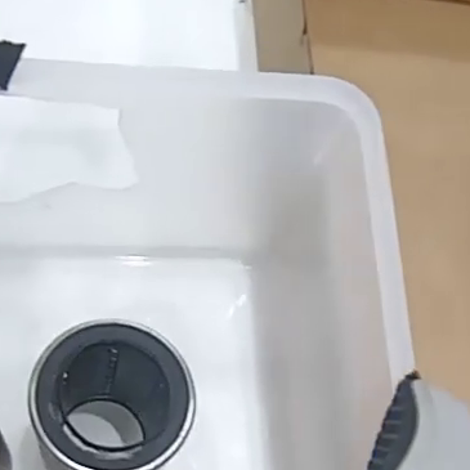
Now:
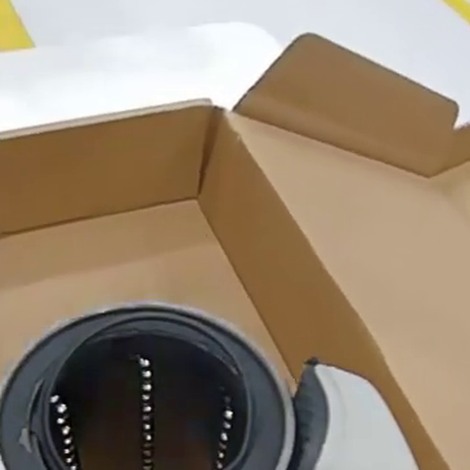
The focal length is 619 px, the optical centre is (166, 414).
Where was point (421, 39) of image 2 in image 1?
out of view
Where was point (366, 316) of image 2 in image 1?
out of view
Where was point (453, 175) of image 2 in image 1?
out of view
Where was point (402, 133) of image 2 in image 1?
out of view
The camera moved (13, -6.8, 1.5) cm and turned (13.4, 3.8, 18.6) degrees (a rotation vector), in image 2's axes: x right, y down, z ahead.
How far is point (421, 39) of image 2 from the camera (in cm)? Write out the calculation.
In image 1: out of view, so can't triangulate
Estimated depth ≈ 177.1 cm
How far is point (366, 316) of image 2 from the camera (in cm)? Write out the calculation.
In image 1: out of view, so can't triangulate
Estimated depth ≈ 28.0 cm
